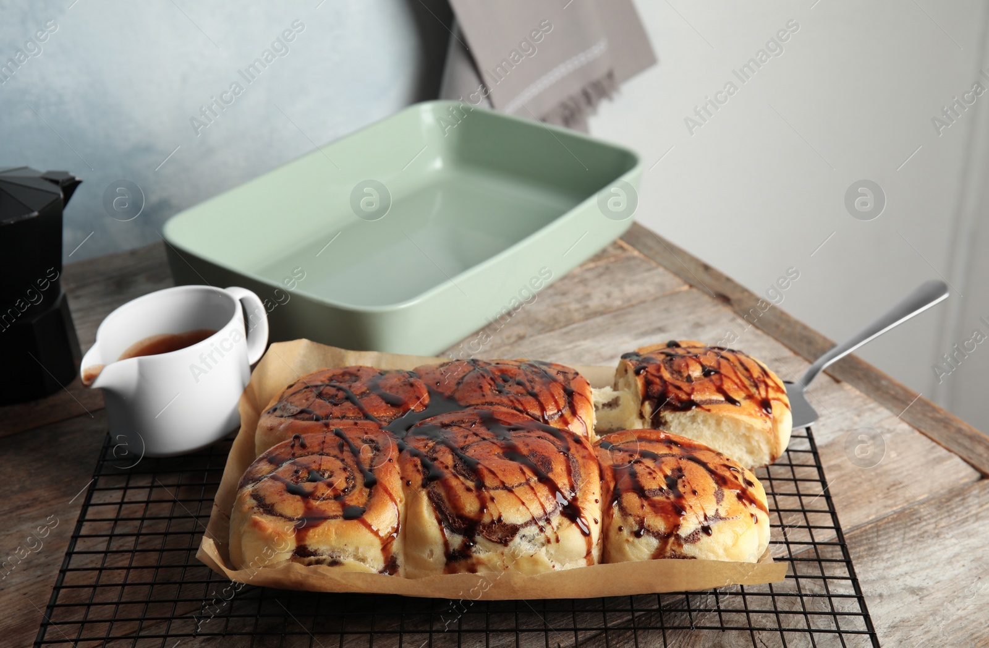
(1) For a two-finger grasp, how wide is the cinnamon roll seen at <497, 496>? Reply in plain English.
Solution: I'd put it at 0.086 m.
(2) Can you estimate how wide the white ceramic pitcher actually is? Reply in plain English.
Solution: That'd be about 0.083 m.
(3) If I'm looking through this camera, how far away is the parchment paper? Reply in plain English.
Solution: I'd estimate 0.471 m.
(4) How long is the freshly baked cinnamon roll seen at <701, 400> from one end to the other? Reply in plain English.
Solution: Estimated 0.098 m.
